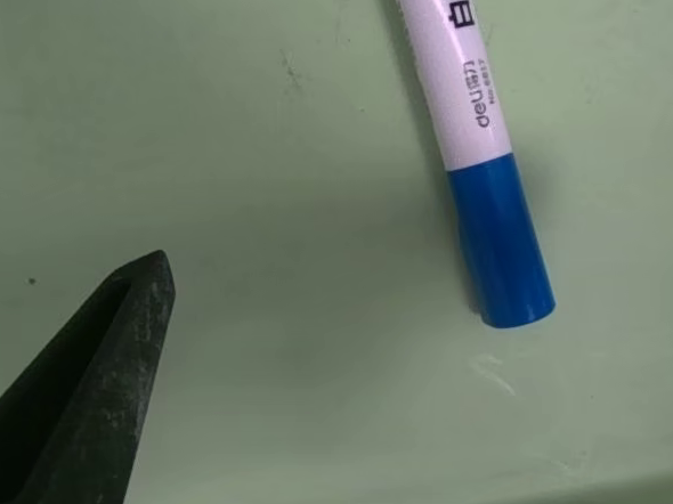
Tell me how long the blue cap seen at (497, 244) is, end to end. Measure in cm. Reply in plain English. I'd put the blue cap seen at (497, 244) at 3.8 cm.
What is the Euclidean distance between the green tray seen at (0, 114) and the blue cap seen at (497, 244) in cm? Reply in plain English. I'd say 11.8 cm.
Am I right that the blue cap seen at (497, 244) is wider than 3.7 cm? no
